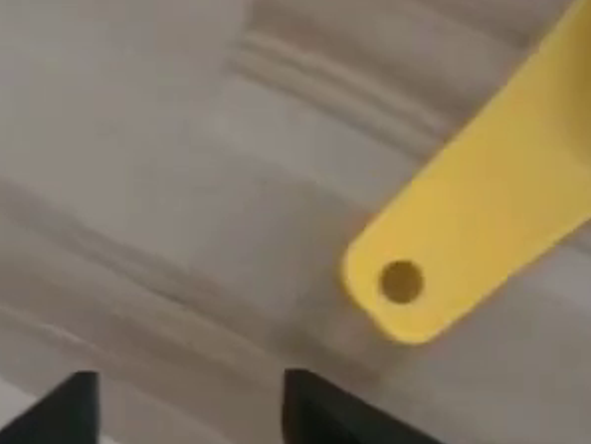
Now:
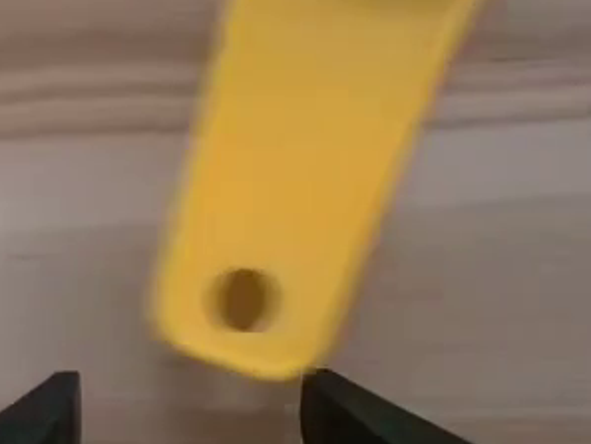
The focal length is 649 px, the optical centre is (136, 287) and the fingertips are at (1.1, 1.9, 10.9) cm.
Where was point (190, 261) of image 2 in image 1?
[376, 244]
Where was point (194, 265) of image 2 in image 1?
[379, 247]
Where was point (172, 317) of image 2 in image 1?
[348, 272]
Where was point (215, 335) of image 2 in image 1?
[373, 295]
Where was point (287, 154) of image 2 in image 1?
[479, 209]
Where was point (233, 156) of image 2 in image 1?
[446, 192]
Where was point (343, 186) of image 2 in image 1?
[501, 247]
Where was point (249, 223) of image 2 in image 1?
[431, 238]
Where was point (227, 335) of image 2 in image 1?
[379, 298]
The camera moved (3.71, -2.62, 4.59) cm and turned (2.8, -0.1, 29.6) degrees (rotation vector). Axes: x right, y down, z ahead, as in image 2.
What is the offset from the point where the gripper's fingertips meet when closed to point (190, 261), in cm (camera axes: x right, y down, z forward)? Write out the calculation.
Same point in image 1: (376, 244)
Lens distortion: small
Without the rotation = (376, 244) rotated by (-2.8, 0.1, -29.6) degrees = (331, 162)
Disparity in x = 331 - 190 = 141 px
Pixels from centre = 331 - 136 = 195 px
Depth = (focal length × move right - pixels from centre × move ahead) / disparity = (649 × 3.71 - 195 × 4.59) / 141 = (2407.79 - 895.05) / 141 = 1512.74 / 141 = 10.7 cm
Right of the camera = (x - centre x) × depth / focal length = (190 - 136) × 10.7 / 649 = 0.9 cm
Down from the camera = (y - centre y) × depth / focal length = (261 - 287) × 10.7 / 649 = -0.4 cm
Offset = (right, down, depth) - fingertips = (0.9, -0.4, 10.7) - (1.1, 1.9, 10.9) = (-0.2, -2.3, -0.2) cm
Between the fingers? no
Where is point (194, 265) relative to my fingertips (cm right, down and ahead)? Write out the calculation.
Same point in image 1: (379, 247)
Lens distortion: small
Without the rotation = (379, 247) rotated by (-2.8, 0.1, -29.6) degrees = (335, 163)
Disparity in x = 335 - 194 = 141 px
Pixels from centre = 335 - 136 = 199 px
Depth = (focal length × move right - pixels from centre × move ahead) / disparity = (649 × 3.71 - 199 × 4.59) / 141 = (2407.79 - 913.41) / 141 = 1494.38 / 141 = 10.6 cm
Right of the camera = (x - centre x) × depth / focal length = (194 - 136) × 10.6 / 649 = 0.9 cm
Down from the camera = (y - centre y) × depth / focal length = (265 - 287) × 10.6 / 649 = -0.4 cm
Offset = (right, down, depth) - fingertips = (0.9, -0.4, 10.6) - (1.1, 1.9, 10.9) = (-0.2, -2.3, -0.3) cm
Between the fingers? no
